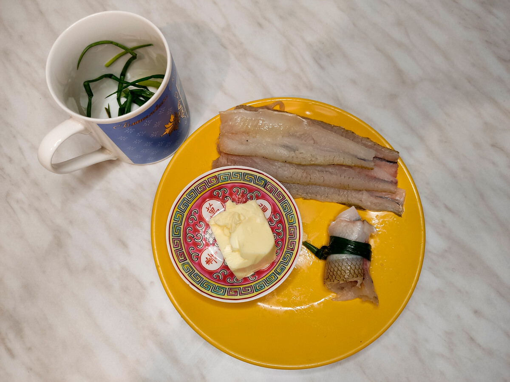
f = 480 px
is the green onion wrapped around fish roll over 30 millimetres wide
yes
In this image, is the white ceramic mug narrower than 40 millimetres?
no
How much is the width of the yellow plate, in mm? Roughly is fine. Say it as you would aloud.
two hundred four millimetres
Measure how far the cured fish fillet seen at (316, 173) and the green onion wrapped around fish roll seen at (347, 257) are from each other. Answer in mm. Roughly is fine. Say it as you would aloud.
seventy-two millimetres
